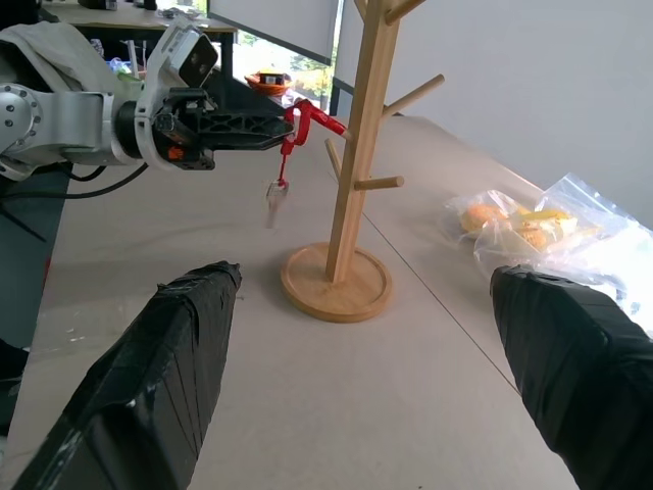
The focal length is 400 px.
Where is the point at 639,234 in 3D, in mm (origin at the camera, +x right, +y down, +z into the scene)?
(373, -13, 463)

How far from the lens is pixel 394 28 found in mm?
312

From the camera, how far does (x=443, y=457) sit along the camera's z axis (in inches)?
11.67

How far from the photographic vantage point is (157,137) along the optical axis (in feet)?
1.063

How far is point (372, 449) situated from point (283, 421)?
7.0 centimetres

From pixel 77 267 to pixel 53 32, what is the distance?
987 mm

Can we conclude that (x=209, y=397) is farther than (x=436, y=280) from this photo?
No

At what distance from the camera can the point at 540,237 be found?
45.1cm

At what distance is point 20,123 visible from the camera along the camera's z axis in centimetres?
31.6

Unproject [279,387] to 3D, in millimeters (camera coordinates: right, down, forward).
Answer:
(-33, 117, 330)

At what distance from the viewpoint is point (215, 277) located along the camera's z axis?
3.66 inches

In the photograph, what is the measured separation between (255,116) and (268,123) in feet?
0.039

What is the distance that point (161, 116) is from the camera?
1.025ft

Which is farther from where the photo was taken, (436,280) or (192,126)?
(436,280)

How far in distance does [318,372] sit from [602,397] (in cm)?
29.9

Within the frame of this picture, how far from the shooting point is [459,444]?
306 millimetres

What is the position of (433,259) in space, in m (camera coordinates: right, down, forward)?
(0.144, 0.018, 0.510)

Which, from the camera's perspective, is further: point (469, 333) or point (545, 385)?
point (469, 333)

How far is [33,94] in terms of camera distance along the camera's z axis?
32.2 centimetres

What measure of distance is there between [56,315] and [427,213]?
48.0 centimetres

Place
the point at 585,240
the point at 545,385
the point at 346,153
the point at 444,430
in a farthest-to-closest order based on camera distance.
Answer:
the point at 585,240, the point at 346,153, the point at 444,430, the point at 545,385

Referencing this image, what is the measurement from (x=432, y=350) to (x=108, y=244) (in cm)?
36.5

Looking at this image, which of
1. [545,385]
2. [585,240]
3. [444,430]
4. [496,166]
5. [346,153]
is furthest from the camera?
[496,166]
